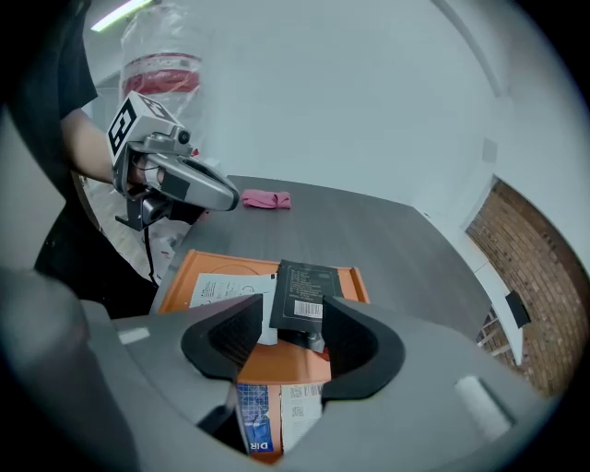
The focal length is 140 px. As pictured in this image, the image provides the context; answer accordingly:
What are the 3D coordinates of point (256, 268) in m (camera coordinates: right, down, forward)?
(-0.050, 0.050, 0.178)

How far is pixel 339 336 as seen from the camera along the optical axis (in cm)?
6.9

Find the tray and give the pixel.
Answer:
(189, 284)

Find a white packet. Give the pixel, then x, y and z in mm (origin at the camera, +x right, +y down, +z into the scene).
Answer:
[226, 291], at (-74, 67, 136)

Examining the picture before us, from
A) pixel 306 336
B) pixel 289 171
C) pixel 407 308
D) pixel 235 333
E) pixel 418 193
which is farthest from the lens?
pixel 418 193

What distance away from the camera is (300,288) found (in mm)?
158

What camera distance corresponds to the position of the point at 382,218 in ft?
1.764

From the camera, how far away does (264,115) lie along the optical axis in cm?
44.2

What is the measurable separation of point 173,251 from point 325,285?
465 millimetres

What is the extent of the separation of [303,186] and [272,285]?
1.739ft

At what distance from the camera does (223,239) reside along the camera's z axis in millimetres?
303

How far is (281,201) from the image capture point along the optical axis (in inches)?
16.95

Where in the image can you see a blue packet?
(256, 419)

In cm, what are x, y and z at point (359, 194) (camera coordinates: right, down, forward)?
(34.3, -18.8, 68.3)

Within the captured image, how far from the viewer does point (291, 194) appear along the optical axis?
52.8cm

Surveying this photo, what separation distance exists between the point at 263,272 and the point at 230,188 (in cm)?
11.2

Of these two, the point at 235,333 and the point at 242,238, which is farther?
the point at 242,238

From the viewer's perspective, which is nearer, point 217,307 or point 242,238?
point 217,307

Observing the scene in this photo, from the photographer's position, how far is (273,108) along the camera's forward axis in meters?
0.427

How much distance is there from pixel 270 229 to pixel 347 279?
0.762 ft
